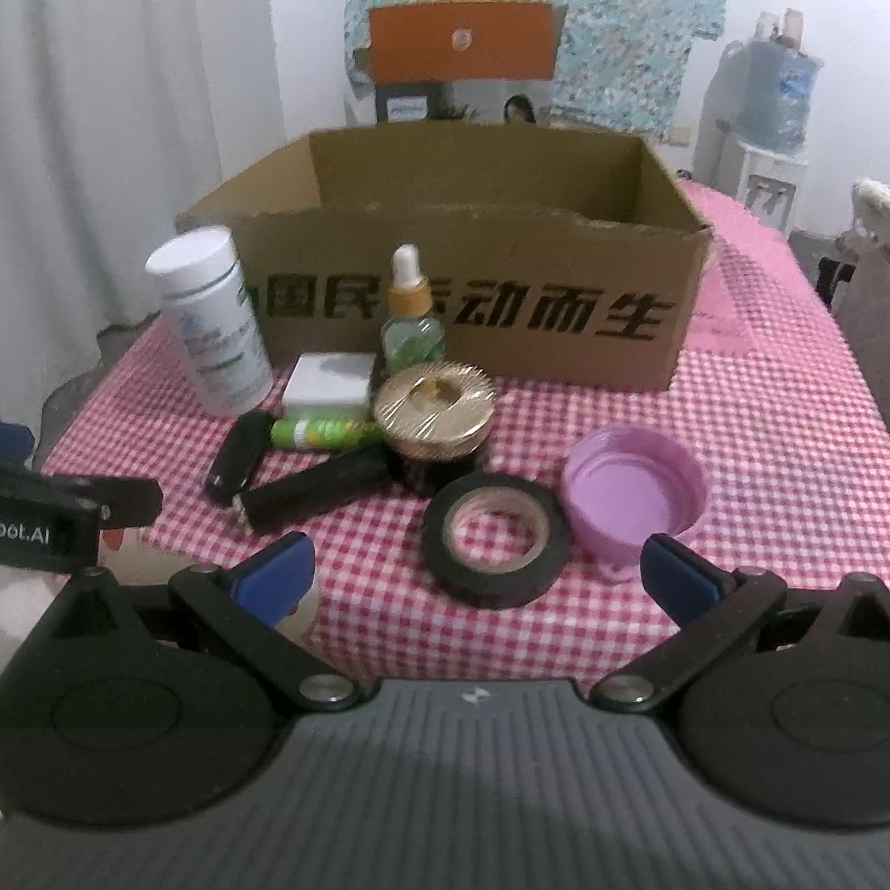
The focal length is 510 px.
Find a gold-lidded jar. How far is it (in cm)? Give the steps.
Pixel: (435, 425)
Opposite edges: (416, 365), (467, 472)
Size in the image = sqrt((467 - 416)**2 + (472 - 365)**2) = 119 px
Actual size ~ 6.1 cm
Distance from the camera = focal length * actual size / size in the image = 510 * 6.1 / 119 = 26.1 cm
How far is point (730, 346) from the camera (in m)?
0.354
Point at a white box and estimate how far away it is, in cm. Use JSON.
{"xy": [331, 390], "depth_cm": 28.0}
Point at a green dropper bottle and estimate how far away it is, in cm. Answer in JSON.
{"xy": [411, 315], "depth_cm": 25.9}
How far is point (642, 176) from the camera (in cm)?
39.1
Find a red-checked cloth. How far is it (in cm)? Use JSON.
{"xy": [776, 438], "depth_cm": 28.7}
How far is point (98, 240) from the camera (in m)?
1.026
